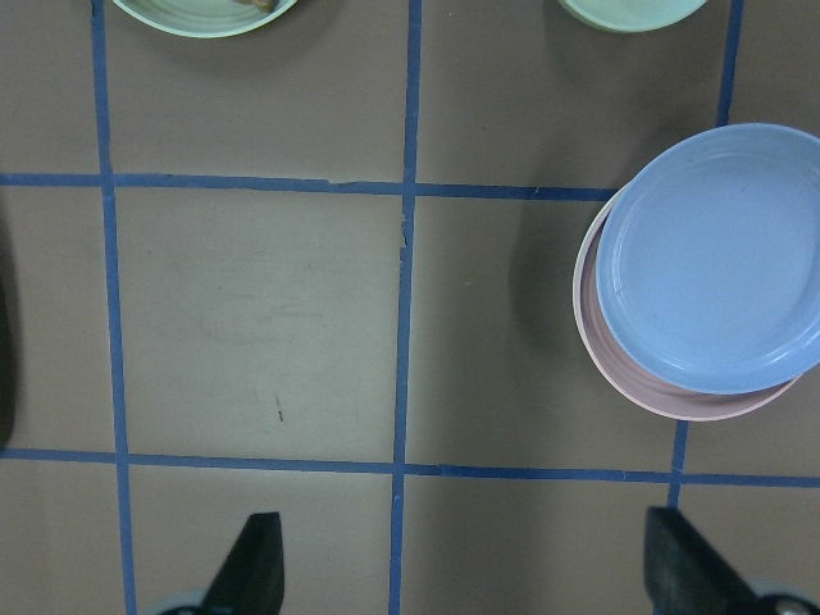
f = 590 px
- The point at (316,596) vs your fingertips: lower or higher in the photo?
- lower
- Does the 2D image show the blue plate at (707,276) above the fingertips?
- yes
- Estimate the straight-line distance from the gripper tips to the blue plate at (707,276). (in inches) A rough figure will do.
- 15in
